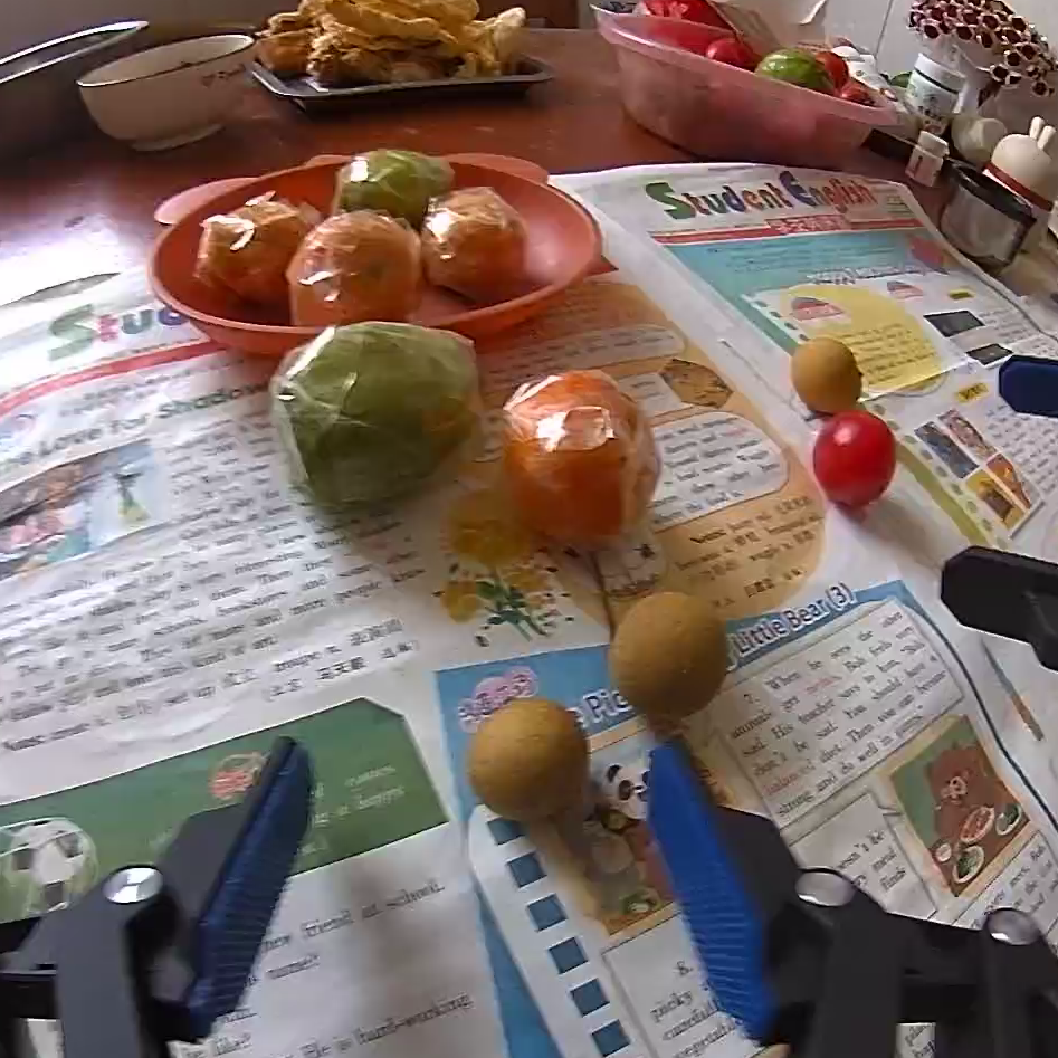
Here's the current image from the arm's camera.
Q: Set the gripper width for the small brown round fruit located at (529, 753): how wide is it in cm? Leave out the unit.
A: 2.2
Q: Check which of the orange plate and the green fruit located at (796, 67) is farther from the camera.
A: green fruit
